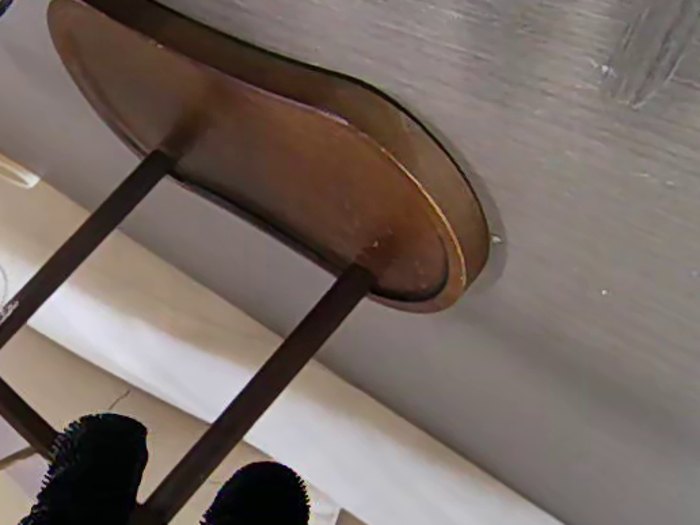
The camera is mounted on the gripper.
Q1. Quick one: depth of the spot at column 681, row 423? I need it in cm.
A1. About 31.4 centimeters.

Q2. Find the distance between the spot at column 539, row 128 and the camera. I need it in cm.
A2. About 23.5 centimeters.

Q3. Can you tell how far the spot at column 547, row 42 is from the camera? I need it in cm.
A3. About 20.9 centimeters.

